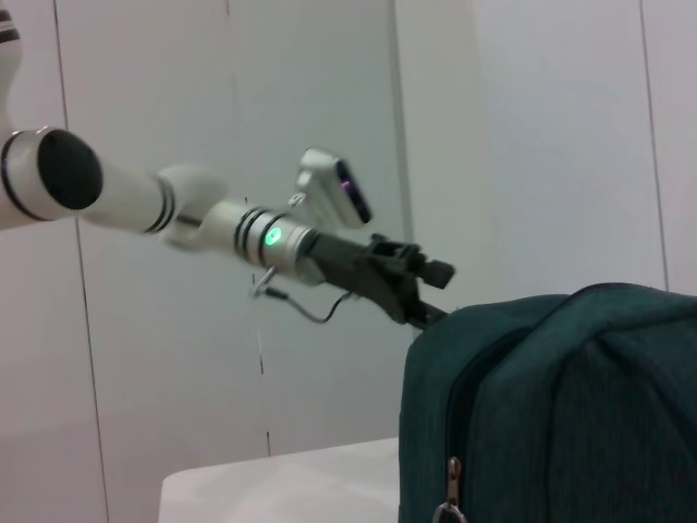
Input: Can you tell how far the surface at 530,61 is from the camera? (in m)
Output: approx. 0.98 m
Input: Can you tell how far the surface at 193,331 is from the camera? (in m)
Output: approx. 1.55 m
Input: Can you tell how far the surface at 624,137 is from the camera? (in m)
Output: approx. 0.81 m
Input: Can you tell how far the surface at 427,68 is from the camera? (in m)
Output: approx. 1.39 m
